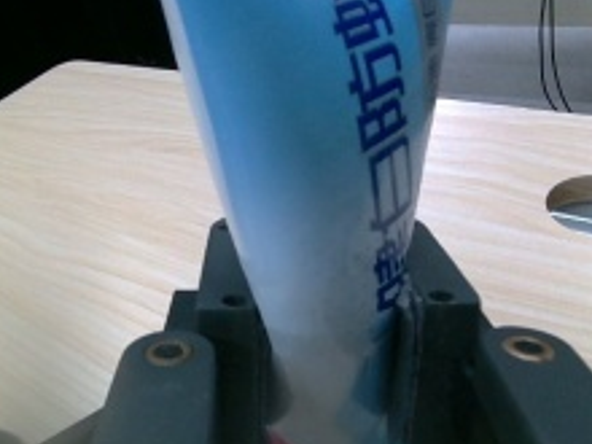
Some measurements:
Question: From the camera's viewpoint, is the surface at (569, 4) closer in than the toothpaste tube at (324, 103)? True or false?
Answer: false

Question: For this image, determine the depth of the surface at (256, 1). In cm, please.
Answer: roughly 5.9 centimetres

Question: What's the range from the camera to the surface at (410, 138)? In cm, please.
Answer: roughly 7.1 centimetres

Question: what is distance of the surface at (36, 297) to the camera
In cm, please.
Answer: roughly 34.3 centimetres

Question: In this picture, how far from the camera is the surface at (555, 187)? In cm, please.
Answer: roughly 33.4 centimetres

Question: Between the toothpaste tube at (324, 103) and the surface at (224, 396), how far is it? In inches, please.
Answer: roughly 1.7 inches

